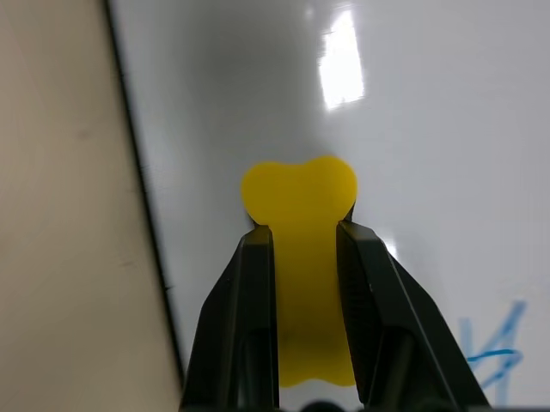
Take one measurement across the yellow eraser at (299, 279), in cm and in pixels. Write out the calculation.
True size ≈ 5.9 cm
Edge pixels: (299, 165), (299, 382)
Apparent size = 382 - 165 = 217 px
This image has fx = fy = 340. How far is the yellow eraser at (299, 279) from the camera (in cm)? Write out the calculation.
Distance = focal length · true size / apparent size = 340 · 5.9 / 217 = 9.2 cm
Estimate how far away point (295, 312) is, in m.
0.091
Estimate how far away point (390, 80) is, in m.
0.127
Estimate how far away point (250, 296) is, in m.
0.066
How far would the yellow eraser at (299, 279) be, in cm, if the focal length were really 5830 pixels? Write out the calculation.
Distance = focal length · true size / apparent size = 5830 · 5.9 / 217 = 158.5 cm
